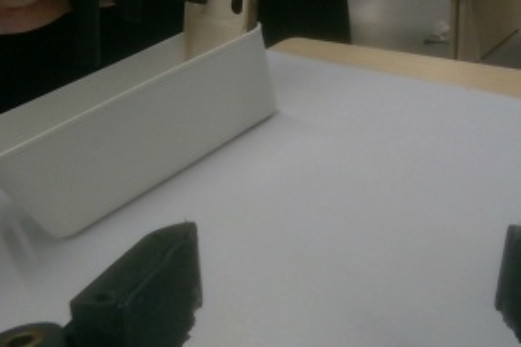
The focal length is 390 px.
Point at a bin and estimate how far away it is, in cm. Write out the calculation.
Position in the image: (127, 116)
Opposite edges: (4, 192), (263, 40)
Size in the image = sqrt((263 - 4)^2 + (192 - 40)^2) = 300 px
True size ≈ 26.3 cm
Distance = focal length * true size / size in the image = 390 * 26.3 / 300 = 34.2 cm
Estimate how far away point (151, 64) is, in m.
0.422
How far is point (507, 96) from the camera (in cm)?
38.0
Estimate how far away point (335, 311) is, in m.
0.245
